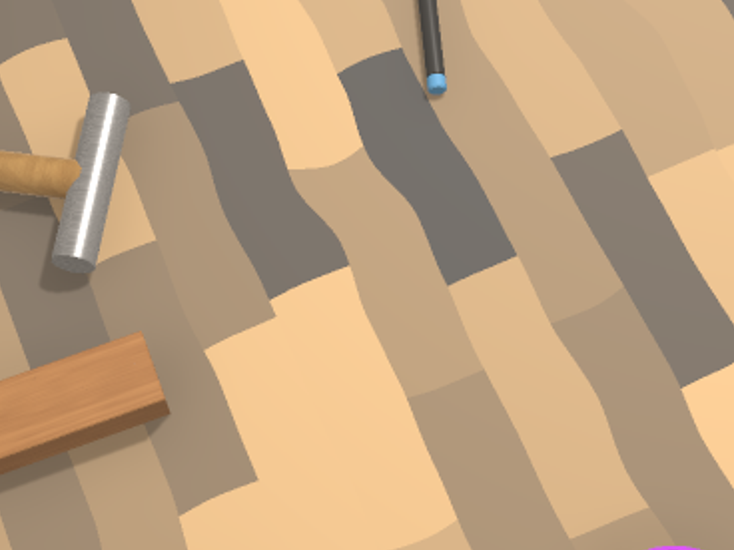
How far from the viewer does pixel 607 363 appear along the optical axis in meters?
0.891

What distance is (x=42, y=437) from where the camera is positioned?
0.841 metres

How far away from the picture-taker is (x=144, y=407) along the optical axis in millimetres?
851

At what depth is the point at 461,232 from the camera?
0.923m

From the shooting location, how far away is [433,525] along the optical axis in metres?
0.854

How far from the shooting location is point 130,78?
0.963 metres

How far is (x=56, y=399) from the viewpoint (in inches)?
33.46
